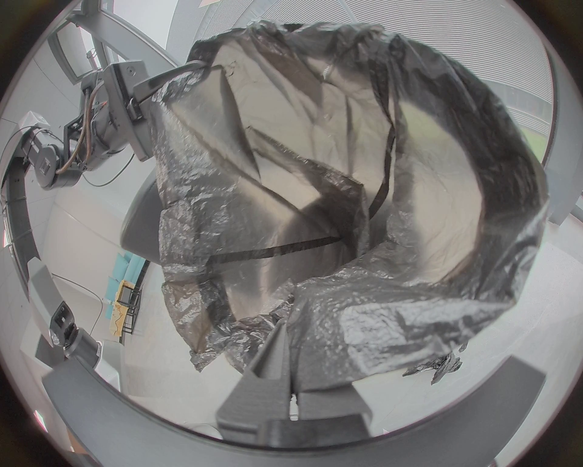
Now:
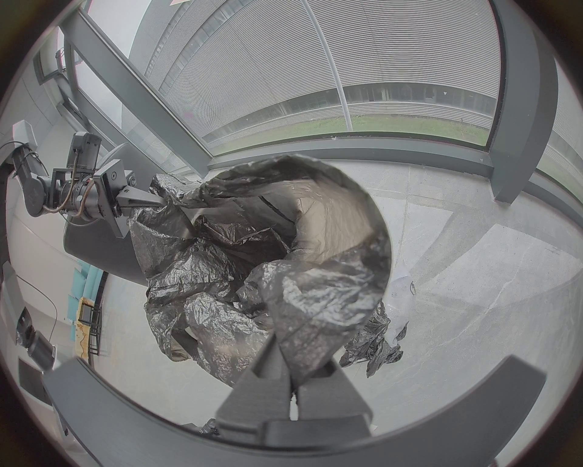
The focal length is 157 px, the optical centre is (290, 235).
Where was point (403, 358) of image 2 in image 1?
[460, 369]
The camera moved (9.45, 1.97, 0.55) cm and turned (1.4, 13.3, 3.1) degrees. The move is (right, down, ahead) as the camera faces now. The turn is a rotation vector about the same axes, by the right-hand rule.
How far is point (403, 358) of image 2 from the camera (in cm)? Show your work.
Match in image 1: (460, 369)
Lens distortion: too large to triangulate
Depth by eye ≈ 20.7 cm
